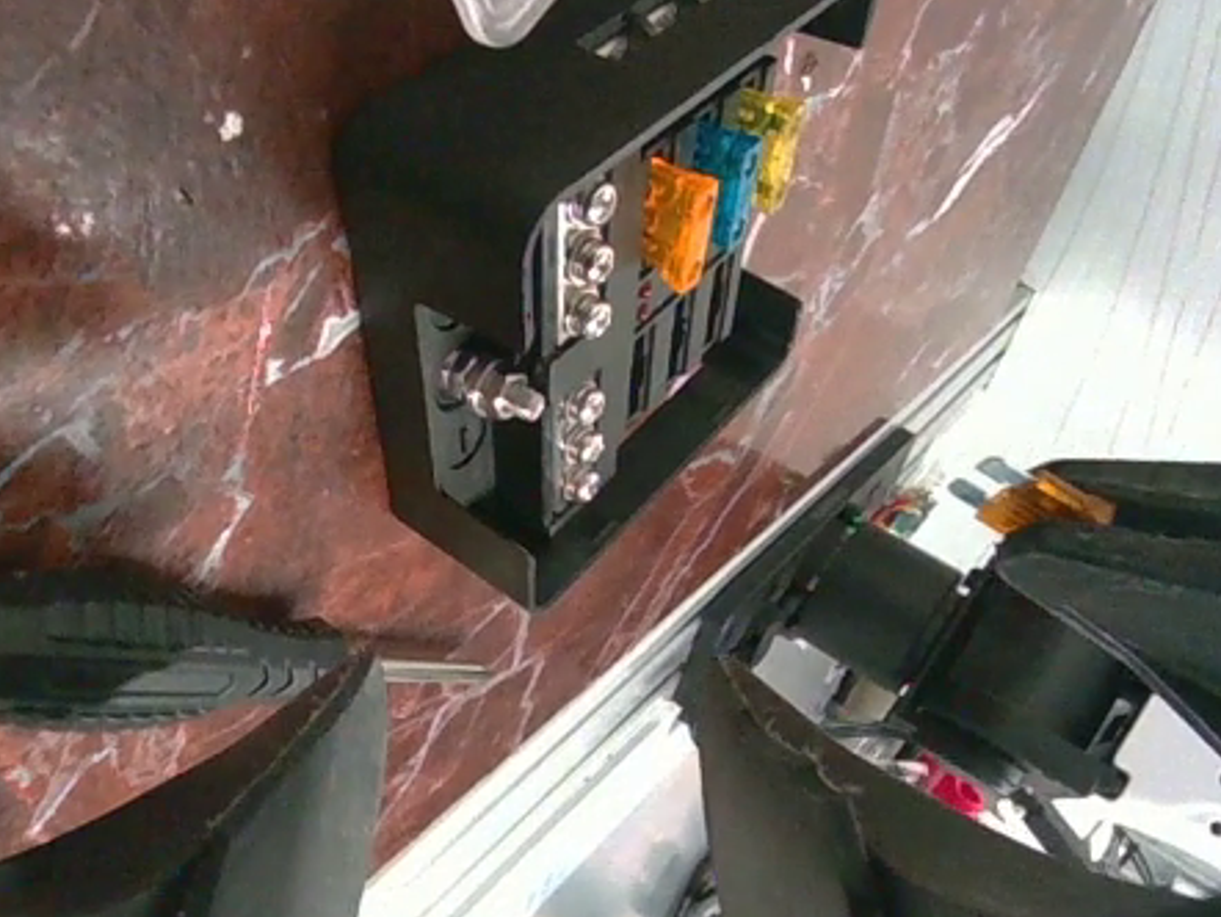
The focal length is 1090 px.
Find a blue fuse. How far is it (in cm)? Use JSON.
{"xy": [727, 153], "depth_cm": 16.0}
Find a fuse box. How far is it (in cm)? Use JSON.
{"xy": [551, 194], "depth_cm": 12.4}
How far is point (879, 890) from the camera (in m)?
0.071
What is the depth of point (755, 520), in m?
0.410
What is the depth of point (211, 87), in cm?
11.8
